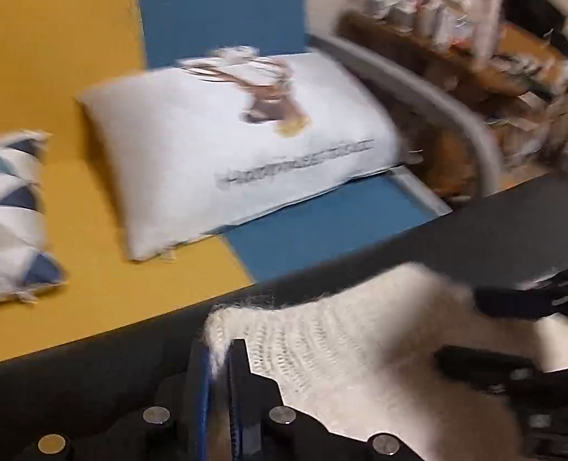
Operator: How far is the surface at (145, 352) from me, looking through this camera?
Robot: 0.138 m
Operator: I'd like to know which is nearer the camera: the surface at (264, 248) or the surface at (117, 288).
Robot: The surface at (117, 288)
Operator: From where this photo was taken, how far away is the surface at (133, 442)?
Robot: 0.053 m
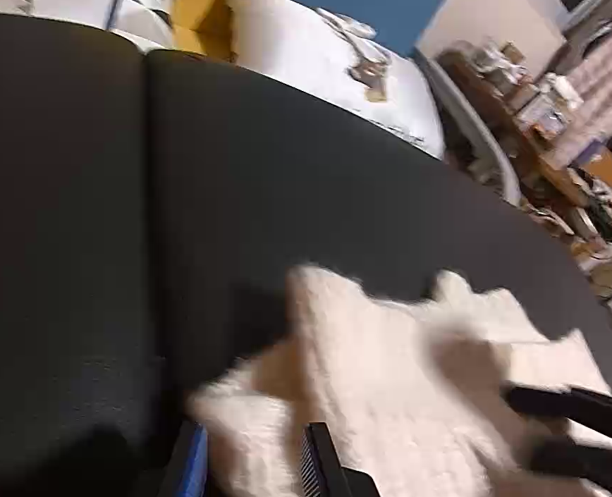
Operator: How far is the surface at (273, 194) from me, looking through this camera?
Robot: 0.296 m
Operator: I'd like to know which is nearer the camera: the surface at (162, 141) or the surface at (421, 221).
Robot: The surface at (162, 141)
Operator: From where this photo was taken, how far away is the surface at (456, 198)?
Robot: 0.507 m
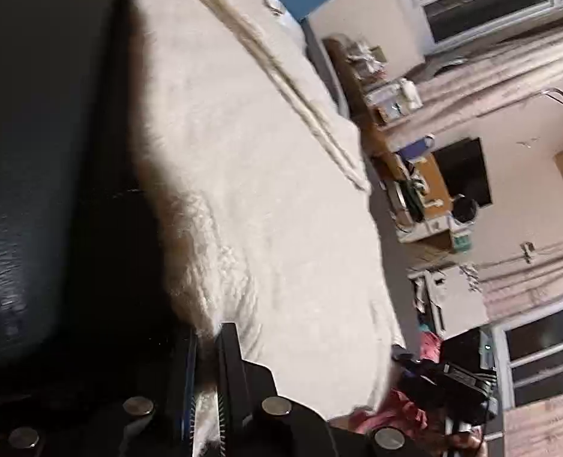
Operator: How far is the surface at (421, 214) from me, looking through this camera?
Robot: 2.148 m
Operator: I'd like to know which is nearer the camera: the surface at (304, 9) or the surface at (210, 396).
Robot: The surface at (210, 396)
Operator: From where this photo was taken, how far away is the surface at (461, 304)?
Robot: 2.821 m
